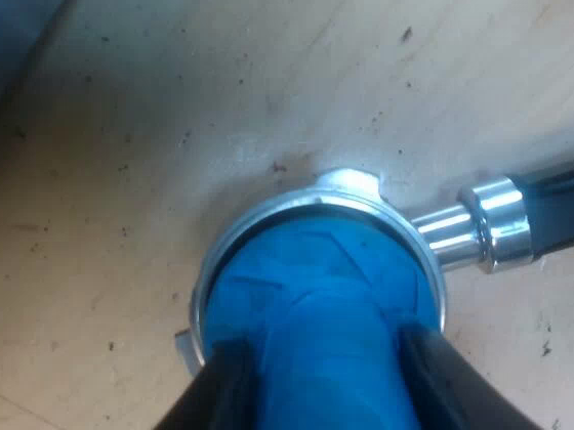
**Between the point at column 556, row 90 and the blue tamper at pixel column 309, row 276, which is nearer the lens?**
blue tamper at pixel column 309, row 276

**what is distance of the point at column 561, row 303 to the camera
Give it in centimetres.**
19.0

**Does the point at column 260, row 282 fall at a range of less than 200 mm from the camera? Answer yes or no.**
Yes

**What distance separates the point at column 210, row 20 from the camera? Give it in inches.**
6.8

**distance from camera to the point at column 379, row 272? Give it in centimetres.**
12.2

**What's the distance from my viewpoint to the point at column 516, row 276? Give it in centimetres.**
18.8

